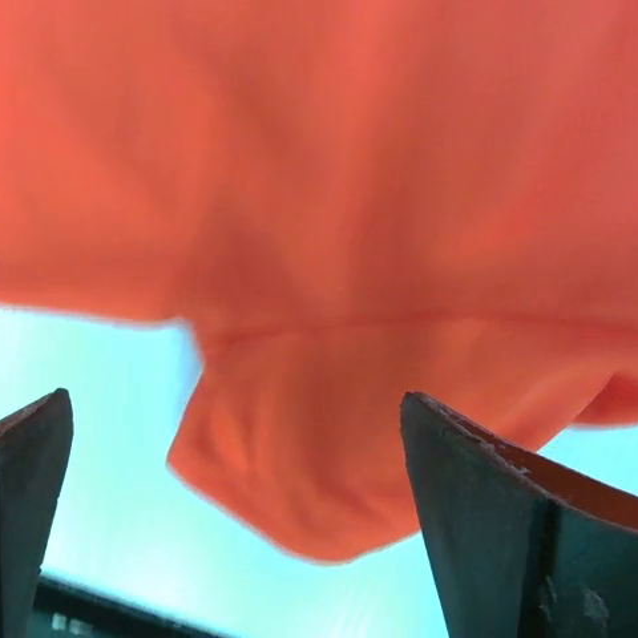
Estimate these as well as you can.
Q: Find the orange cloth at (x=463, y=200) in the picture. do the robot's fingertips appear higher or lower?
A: The robot's fingertips are lower in the picture.
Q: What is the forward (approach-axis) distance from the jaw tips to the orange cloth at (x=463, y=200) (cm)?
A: It's 6.7 cm.
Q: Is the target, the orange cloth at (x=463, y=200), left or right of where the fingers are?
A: My answer: right.
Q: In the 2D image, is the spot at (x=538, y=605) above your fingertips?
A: No.
